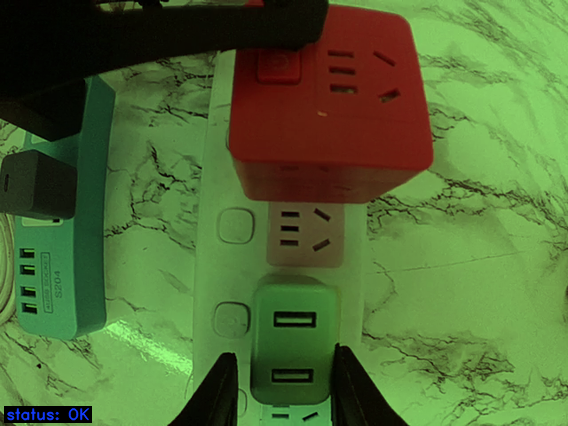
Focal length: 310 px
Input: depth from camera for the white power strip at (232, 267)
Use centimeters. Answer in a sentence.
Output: In this image, the depth of the white power strip at (232, 267) is roughly 13.1 cm.
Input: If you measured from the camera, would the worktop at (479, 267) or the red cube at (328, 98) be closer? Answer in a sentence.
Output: Comparing the worktop at (479, 267) with the red cube at (328, 98), the nearer to the camera is the red cube.
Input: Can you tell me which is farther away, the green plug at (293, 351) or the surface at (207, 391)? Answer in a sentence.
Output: Comparing the green plug at (293, 351) with the surface at (207, 391), the object at greater depth is the green plug at (293, 351).
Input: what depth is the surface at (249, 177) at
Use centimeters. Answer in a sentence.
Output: Judging by eye, the surface at (249, 177) is 9.2 cm from the camera.
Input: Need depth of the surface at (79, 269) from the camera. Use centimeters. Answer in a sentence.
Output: Relative to the camera, the surface at (79, 269) sits at a depth of 13.5 cm.
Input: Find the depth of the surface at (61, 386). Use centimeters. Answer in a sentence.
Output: Relative to the camera, the surface at (61, 386) sits at a depth of 14.7 cm.
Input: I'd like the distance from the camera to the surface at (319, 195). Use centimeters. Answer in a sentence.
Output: From the lens, the surface at (319, 195) is about 11.7 cm away.
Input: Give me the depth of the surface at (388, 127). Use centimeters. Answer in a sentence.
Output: The picture puts the surface at (388, 127) at a depth of 8.0 cm.
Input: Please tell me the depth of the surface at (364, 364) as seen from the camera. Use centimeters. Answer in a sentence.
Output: Judging by eye, the surface at (364, 364) is 15.4 cm from the camera.
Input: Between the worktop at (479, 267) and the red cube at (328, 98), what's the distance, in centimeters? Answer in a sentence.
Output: The distance from the worktop at (479, 267) to the red cube at (328, 98) is 15.5 cm.
